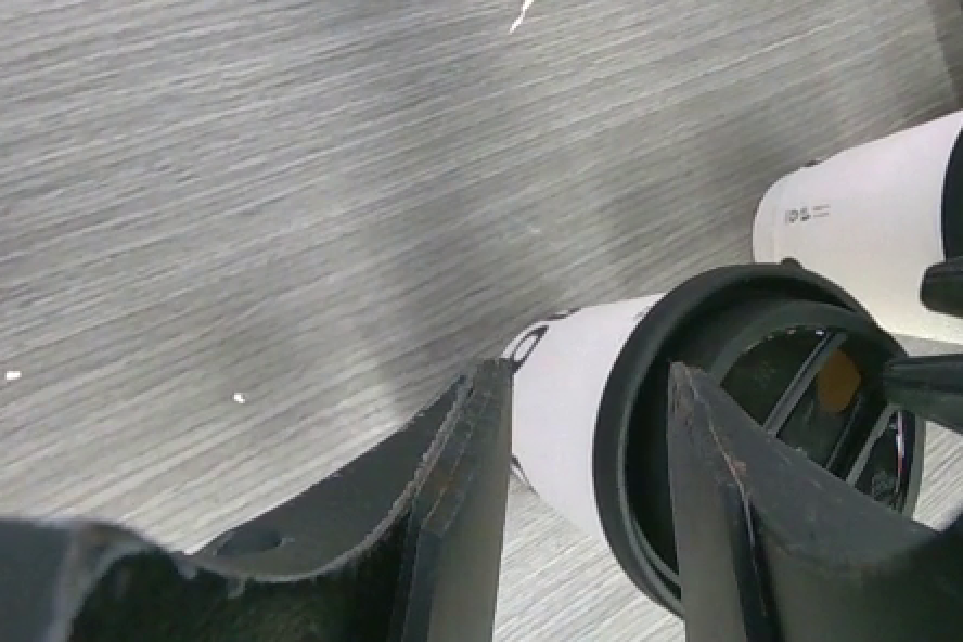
gripper has to go right for the coffee cup near column 773, row 332? True or false?
true
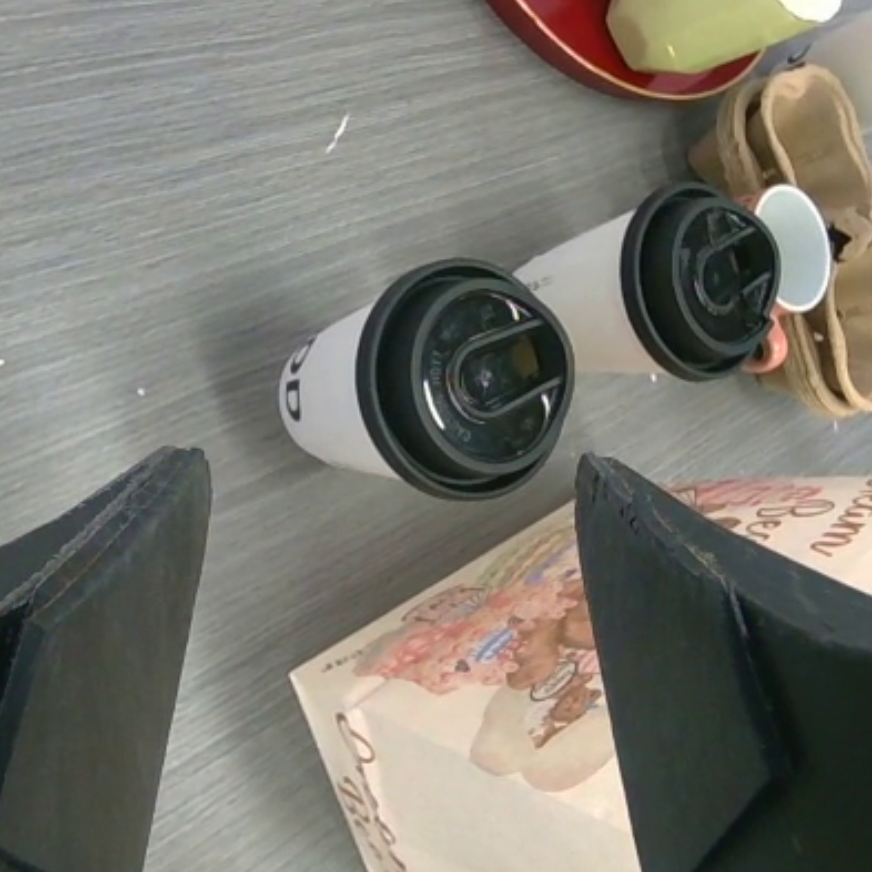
gripper has to go right for the black lid near column 700, row 256? True or false?
true
